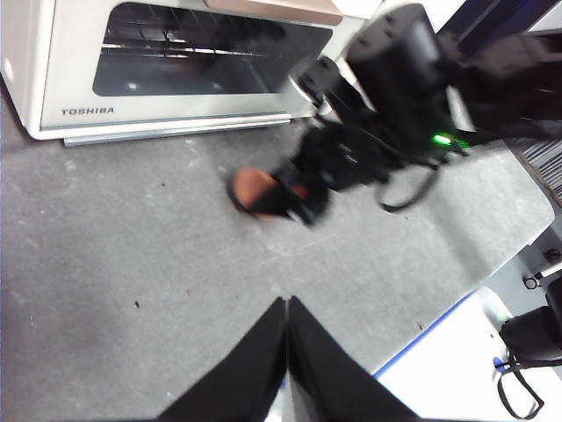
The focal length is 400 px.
In image pixels, stepping by dx = x of the egg at x=250, y=188 minus x of the oven at x=35, y=71 moves you which way, left or right?
Answer:
right
Would a person facing the camera see the egg at x=250, y=188 to the left of the oven at x=35, y=71?
Answer:
yes
